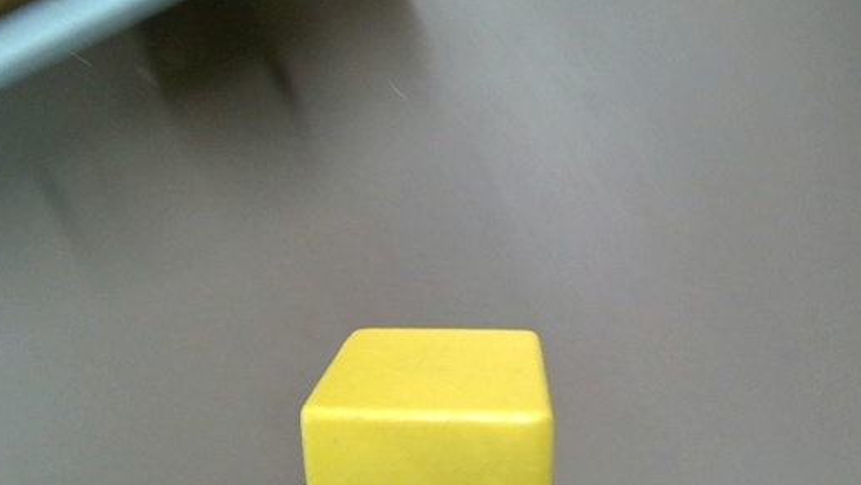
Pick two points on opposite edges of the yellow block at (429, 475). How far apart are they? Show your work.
Physical size ≈ 5.0 cm
Edges: (307, 475), (551, 475)
Apparent size = 551 - 307 = 244 px
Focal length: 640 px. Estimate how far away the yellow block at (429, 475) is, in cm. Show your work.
Depth = focal length * physical size / apparent size = 640 * 5.0 / 244 = 13.1 cm
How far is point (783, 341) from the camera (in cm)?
38.9
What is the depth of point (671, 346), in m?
0.39
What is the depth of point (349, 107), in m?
0.41
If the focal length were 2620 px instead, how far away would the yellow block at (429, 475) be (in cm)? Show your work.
Depth = focal length * physical size / apparent size = 2620 * 5.0 / 244 = 53.7 cm
